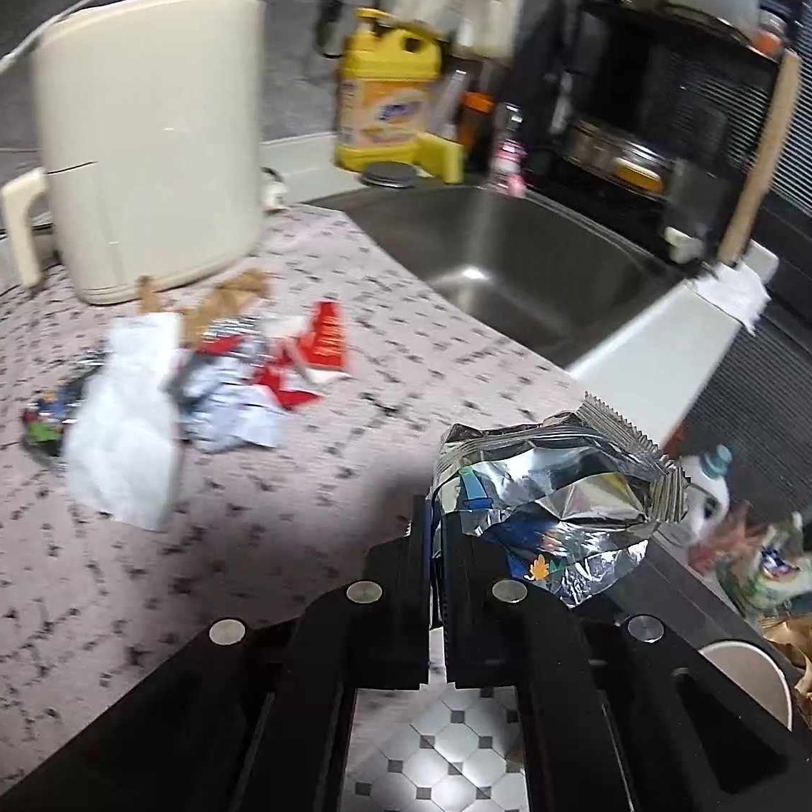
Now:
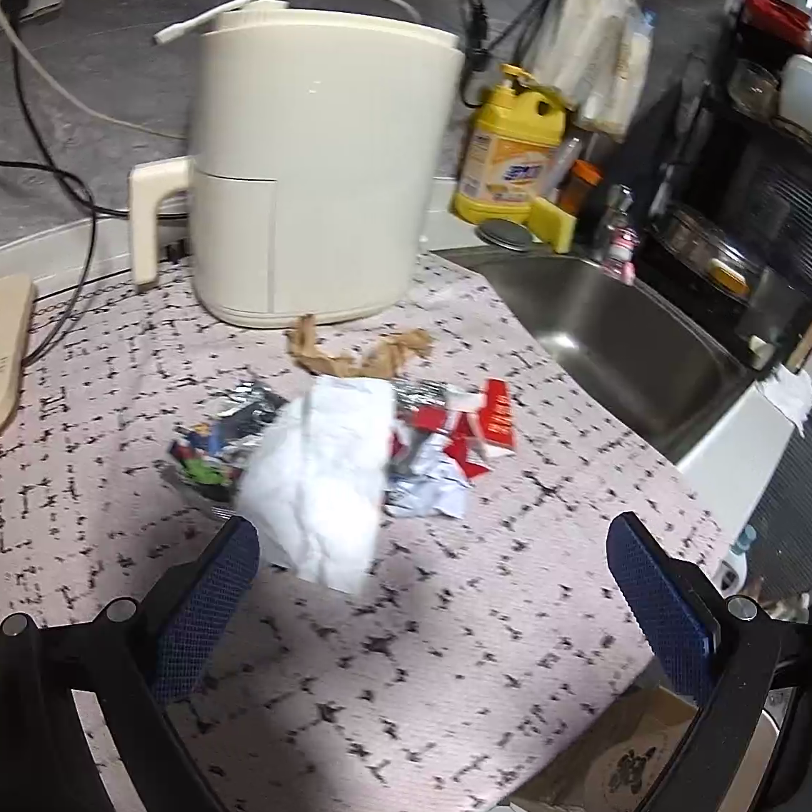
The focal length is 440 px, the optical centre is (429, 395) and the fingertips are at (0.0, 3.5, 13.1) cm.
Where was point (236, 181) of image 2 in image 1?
[67, 171]
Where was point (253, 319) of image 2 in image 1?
[110, 294]
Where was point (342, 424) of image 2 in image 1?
[136, 362]
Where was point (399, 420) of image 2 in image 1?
[186, 348]
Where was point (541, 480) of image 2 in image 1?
[381, 400]
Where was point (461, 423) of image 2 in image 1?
[277, 349]
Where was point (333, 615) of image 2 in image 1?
[145, 556]
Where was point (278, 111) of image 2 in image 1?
[88, 101]
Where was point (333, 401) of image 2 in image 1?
[128, 341]
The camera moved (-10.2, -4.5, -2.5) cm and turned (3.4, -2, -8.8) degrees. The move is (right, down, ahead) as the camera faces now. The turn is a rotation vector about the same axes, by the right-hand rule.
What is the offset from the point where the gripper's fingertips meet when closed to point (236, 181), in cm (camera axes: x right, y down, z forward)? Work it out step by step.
Match in image 1: (67, 171)
Lens distortion: too large to triangulate
Depth by eye ≈ 25.3 cm
Right of the camera ≈ -13.2 cm
Down from the camera ≈ -14.6 cm
Offset = (right, down, depth) - fingertips = (-13.2, -14.6, 25.3) - (0.0, 3.5, 13.1) = (-13.2, -18.1, 12.2) cm
Between the fingers? no
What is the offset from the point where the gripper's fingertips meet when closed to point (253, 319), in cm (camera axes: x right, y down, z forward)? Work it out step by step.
Match in image 1: (110, 294)
Lens distortion: too large to triangulate
Depth by eye ≈ 33.3 cm
Right of the camera ≈ -14.3 cm
Down from the camera ≈ -6.2 cm
Offset = (right, down, depth) - fingertips = (-14.3, -6.2, 33.3) - (0.0, 3.5, 13.1) = (-14.3, -9.7, 20.2) cm
Between the fingers? no
